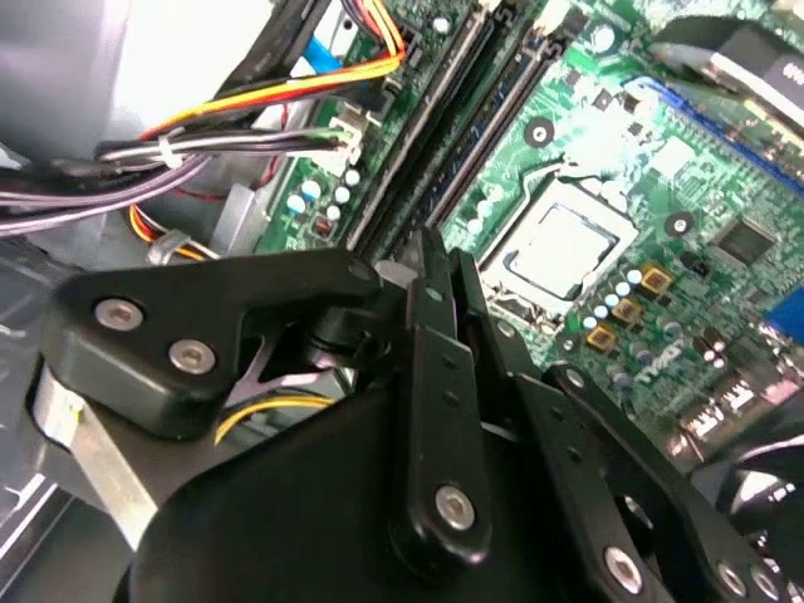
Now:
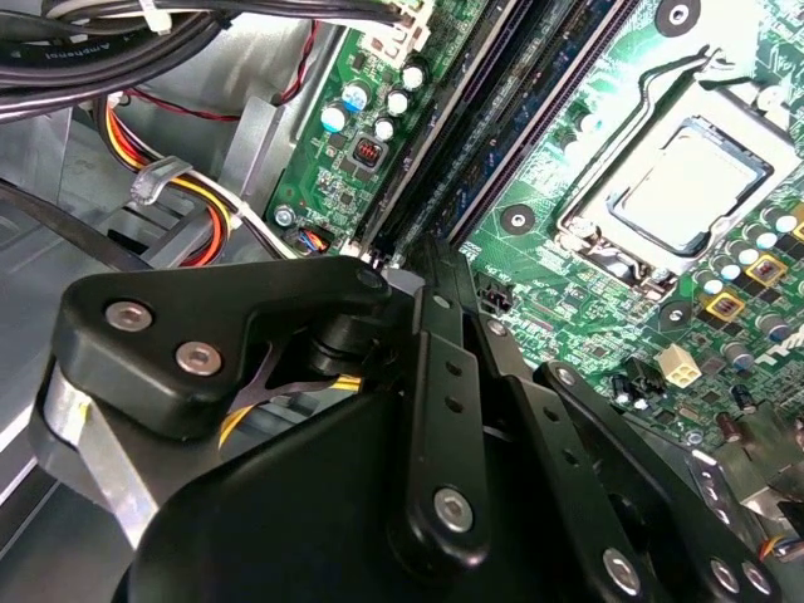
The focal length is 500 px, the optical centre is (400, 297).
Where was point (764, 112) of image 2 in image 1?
[607, 199]
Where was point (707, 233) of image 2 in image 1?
[580, 283]
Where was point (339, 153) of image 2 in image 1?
[302, 226]
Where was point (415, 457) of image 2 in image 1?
on the gripper
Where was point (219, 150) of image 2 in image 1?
[210, 222]
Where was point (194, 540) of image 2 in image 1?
on the gripper
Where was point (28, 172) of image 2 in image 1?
[72, 248]
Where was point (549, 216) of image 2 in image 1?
hidden
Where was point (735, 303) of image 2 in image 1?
[608, 335]
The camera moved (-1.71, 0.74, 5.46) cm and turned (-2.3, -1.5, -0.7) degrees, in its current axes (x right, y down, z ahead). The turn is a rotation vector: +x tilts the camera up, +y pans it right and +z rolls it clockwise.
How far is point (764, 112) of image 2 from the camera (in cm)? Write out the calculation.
Match in image 1: (607, 199)
Lens distortion: small
Without the rotation = (607, 199) rotated by (2.3, 1.5, 0.7) degrees = (626, 179)
Parallax in x = 626 - 764 = -138 px
Pixels from centre = 626 - 400 = 226 px
Depth = (focal length * move right - pixels from centre * move ahead) / parallax = (500 * (-1.71) - 226 * 5.46) / (-138) = (-855 - 1233.96) / (-138) = -2088.96 / (-138) = 15.1 cm
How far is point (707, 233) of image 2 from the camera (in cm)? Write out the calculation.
Match in image 1: (580, 283)
Lens distortion: small
Without the rotation = (580, 283) rotated by (2.3, 1.5, 0.7) degrees = (596, 265)
Parallax in x = 596 - 707 = -111 px
Pixels from centre = 596 - 400 = 196 px
Depth = (focal length * move right - pixels from centre * move ahead) / parallax = (500 * (-1.71) - 196 * 5.46) / (-111) = (-855 - 1070.16) / (-111) = -1925.16 / (-111) = 17.3 cm
